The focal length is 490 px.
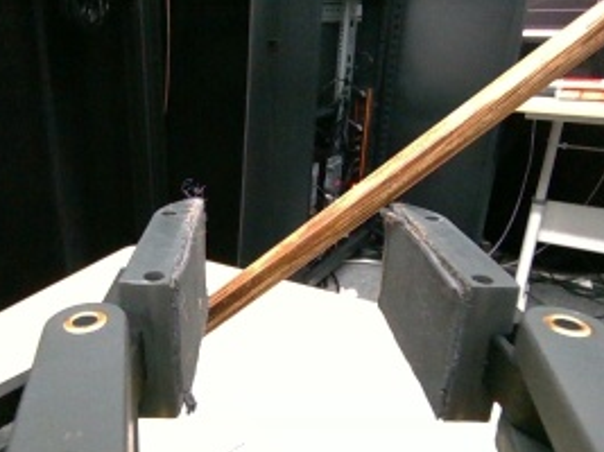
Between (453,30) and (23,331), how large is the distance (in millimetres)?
1537

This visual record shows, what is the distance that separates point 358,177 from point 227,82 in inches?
33.80

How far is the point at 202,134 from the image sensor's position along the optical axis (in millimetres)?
1421

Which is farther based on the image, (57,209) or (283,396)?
(57,209)

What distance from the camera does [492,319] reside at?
0.076 m

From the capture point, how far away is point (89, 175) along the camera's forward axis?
52.62 inches

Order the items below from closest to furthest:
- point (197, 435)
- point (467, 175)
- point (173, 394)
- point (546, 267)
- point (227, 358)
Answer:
point (173, 394), point (197, 435), point (227, 358), point (467, 175), point (546, 267)

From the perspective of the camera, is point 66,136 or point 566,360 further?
point 66,136

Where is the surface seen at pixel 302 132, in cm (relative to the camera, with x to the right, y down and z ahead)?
(-0.3, -29.0, 152.8)

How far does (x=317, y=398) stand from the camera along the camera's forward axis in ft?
1.298

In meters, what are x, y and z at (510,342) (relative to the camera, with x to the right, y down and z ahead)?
(0.031, 0.018, 0.077)

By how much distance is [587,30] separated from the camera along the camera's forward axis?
0.318 feet

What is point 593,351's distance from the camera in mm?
67

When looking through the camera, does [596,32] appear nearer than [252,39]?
Yes

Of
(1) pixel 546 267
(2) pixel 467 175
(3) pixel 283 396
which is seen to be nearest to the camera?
(3) pixel 283 396

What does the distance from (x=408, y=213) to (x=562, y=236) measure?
1816 millimetres

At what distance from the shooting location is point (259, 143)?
1482 mm

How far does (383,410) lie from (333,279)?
1.528 metres

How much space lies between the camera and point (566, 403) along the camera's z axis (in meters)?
0.058

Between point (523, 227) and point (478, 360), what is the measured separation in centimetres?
199.9

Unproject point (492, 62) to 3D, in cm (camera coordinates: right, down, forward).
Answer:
(54.1, -47.2, 146.7)

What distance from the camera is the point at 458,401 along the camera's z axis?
0.263 feet

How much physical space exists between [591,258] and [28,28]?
6.732 feet
